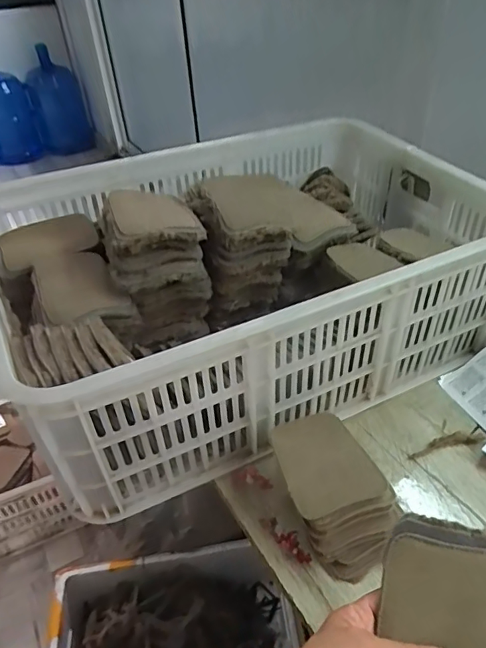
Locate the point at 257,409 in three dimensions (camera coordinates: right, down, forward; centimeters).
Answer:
(1.7, 9.3, 53.7)

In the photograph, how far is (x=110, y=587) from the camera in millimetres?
930

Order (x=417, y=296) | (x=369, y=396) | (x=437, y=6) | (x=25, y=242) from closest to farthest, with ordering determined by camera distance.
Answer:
(x=417, y=296) → (x=369, y=396) → (x=25, y=242) → (x=437, y=6)

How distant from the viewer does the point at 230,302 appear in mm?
664

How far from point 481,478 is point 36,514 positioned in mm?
920

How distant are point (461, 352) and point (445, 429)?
0.132m

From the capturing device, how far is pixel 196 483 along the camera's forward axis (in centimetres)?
54.8

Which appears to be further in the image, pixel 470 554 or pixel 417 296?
pixel 417 296

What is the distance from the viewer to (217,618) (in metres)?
0.809

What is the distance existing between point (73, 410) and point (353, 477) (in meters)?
0.254

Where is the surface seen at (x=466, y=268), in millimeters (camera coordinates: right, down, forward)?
(251, -60, 572)

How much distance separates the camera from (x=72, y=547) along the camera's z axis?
3.701 feet

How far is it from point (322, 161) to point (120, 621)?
841 millimetres

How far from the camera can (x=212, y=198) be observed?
2.130 feet

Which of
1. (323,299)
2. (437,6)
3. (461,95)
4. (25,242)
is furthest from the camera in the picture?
(461,95)

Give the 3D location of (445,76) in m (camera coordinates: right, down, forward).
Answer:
(0.360, -0.429, 0.954)

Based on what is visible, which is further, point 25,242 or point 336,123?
point 336,123

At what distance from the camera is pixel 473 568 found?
12.83 inches

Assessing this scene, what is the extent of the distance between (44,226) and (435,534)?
61.4 centimetres

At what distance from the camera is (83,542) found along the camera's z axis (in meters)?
1.136

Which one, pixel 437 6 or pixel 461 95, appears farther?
pixel 461 95

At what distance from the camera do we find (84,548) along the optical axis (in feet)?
3.719

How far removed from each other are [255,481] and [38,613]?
30.80 inches
